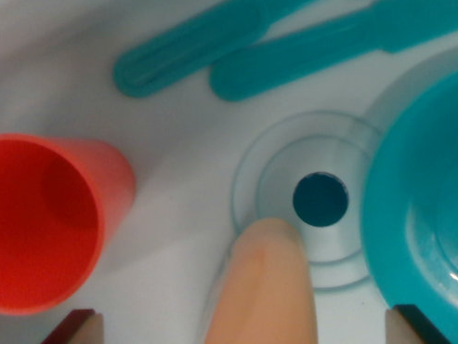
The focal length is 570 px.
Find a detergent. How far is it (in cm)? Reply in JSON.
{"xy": [262, 284], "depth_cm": 13.5}
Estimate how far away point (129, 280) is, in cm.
18.2
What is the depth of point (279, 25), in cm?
17.7
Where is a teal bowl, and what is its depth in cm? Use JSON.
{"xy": [438, 205], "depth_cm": 17.1}
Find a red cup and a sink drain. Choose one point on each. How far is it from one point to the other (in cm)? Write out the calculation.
Red cup: pixel (25, 224), depth ≈ 16.4 cm
Sink drain: pixel (320, 200), depth ≈ 18.3 cm
Gap across the image ≈ 8.7 cm
Depth gap = 18.3 − 16.4 = 1.9 cm
Distance = √(gap across the image² + depth gap²) = √(8.7² + 1.9²) = 8.9 cm
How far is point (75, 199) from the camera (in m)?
0.18
